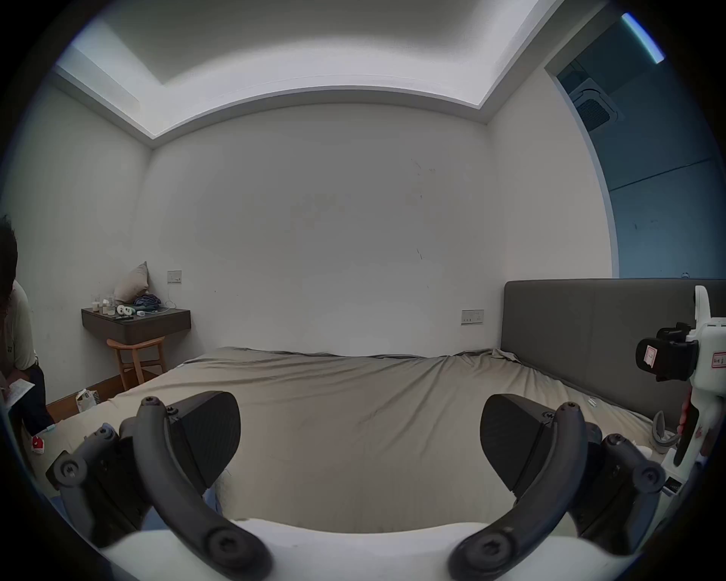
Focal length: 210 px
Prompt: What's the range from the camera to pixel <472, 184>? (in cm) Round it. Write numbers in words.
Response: One hundred twenty-nine centimetres

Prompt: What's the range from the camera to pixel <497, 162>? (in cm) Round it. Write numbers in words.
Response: One hundred twenty-seven centimetres

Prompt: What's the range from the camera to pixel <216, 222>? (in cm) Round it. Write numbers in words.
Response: One hundred twenty-four centimetres

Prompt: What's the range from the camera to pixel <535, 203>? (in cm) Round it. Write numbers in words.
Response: Ninety-eight centimetres

